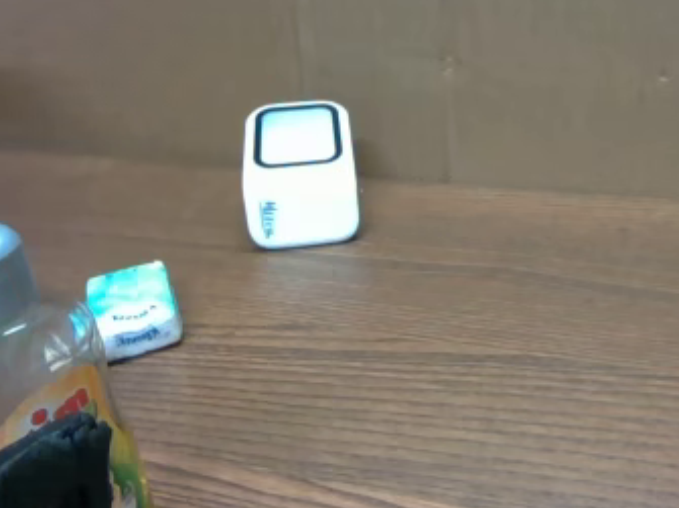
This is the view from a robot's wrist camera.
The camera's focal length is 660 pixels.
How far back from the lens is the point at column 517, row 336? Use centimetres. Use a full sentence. The distance between the lens and the point at column 517, row 336 is 41.5 centimetres.
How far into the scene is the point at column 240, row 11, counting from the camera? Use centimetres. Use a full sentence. The point at column 240, row 11 is at a depth of 65.3 centimetres.
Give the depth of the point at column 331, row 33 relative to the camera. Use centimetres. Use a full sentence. The depth of the point at column 331, row 33 is 62.4 centimetres.
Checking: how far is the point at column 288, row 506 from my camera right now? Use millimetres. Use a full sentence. The distance between the lens and the point at column 288, row 506 is 326 millimetres.
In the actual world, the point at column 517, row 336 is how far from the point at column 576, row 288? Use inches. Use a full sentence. The distance of the point at column 517, row 336 from the point at column 576, row 288 is about 2.9 inches.
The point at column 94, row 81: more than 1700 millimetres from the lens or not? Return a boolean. false
